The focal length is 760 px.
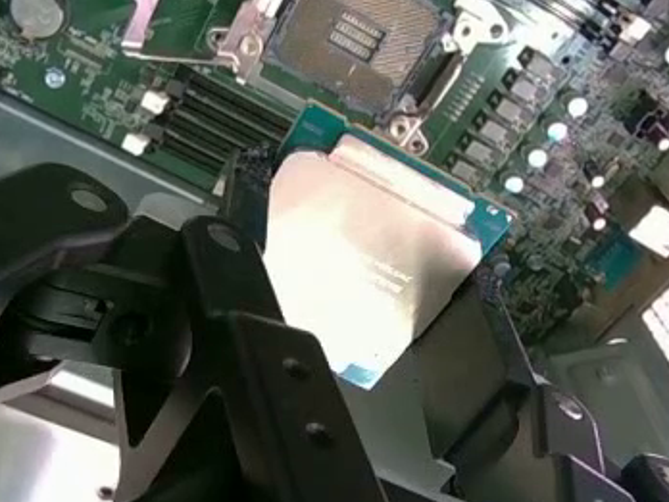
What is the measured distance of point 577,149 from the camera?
33.5cm

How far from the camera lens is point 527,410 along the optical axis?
4.86 inches

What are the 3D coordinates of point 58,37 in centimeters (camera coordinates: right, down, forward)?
(-11.0, -8.5, 30.2)

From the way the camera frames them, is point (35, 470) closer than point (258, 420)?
No

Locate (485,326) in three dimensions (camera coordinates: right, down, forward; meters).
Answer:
(0.028, 0.014, 0.144)

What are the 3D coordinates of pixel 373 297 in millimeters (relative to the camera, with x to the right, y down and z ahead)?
(8, 10, 157)

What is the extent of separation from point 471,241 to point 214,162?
0.199 m

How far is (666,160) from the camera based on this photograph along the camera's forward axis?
33.6 cm

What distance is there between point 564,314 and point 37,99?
0.260 m

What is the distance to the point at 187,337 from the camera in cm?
10.6

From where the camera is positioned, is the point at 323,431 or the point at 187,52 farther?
the point at 187,52

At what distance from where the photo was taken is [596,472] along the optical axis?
10.9 centimetres

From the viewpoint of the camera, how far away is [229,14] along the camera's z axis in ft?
0.986

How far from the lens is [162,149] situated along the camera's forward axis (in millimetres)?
324

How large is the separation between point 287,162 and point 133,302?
1.80 inches

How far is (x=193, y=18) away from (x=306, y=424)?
0.251 meters

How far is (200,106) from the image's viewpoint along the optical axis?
1.032 ft

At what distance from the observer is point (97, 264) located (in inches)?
4.06

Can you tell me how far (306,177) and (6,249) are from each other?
64mm

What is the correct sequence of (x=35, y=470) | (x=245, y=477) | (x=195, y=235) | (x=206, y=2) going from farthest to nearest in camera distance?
(x=35, y=470) > (x=206, y=2) > (x=195, y=235) > (x=245, y=477)

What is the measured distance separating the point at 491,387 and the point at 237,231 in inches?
2.06

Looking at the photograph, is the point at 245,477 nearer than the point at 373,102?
Yes

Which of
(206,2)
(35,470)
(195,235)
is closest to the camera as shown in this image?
(195,235)
